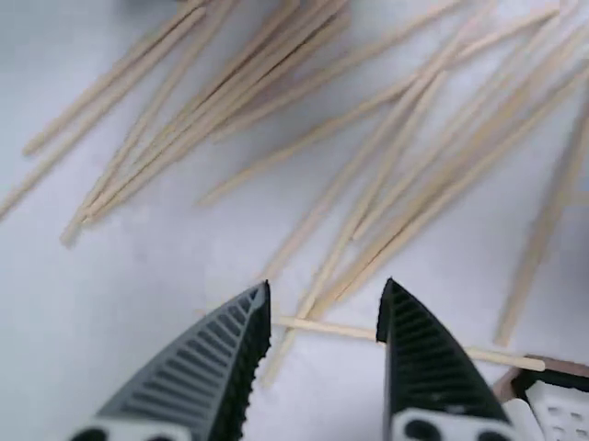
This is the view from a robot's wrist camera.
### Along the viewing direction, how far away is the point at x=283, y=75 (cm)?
about 21.6 centimeters

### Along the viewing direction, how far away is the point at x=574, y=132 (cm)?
about 18.9 centimeters

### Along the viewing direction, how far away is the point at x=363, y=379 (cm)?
about 23.0 centimeters

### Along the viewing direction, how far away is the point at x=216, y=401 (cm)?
about 8.2 centimeters

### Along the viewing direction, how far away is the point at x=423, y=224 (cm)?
about 21.0 centimeters

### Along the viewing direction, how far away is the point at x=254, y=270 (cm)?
about 23.6 centimeters

